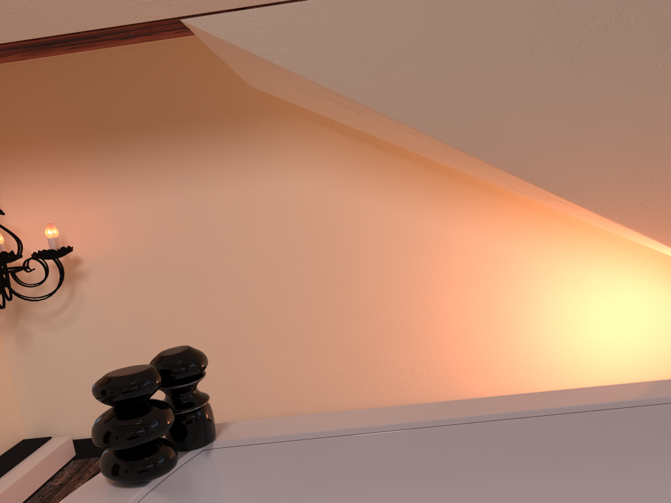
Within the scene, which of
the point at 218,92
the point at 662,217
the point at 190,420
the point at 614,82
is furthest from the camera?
the point at 218,92

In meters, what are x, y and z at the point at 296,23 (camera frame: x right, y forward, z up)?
(-0.09, 1.31, 0.57)

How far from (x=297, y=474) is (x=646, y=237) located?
132cm

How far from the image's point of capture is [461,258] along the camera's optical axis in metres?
2.66

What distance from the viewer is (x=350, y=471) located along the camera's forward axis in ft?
4.01

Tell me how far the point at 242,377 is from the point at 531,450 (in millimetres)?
1842

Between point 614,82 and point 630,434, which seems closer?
point 630,434

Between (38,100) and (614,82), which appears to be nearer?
(614,82)

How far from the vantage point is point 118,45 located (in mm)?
1420

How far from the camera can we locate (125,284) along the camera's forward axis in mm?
2765

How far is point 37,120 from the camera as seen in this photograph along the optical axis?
2.68 metres

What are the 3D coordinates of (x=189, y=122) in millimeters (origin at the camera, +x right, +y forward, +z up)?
(-664, 2643, 692)

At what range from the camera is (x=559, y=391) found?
4.13 ft

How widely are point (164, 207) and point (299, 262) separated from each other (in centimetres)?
68

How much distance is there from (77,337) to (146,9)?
1.98 metres

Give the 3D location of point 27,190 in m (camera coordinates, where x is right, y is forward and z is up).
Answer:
(-1.44, 2.72, 0.39)

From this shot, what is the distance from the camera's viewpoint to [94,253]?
2.75 metres

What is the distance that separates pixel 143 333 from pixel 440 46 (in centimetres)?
203

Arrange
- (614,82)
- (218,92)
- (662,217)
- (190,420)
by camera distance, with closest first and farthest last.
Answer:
(190,420) < (614,82) < (662,217) < (218,92)

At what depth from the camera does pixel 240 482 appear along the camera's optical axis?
1.24 meters

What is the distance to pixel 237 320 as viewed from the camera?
2768mm

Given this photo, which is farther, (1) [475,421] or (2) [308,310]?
(2) [308,310]

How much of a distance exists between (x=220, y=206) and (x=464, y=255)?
3.76ft
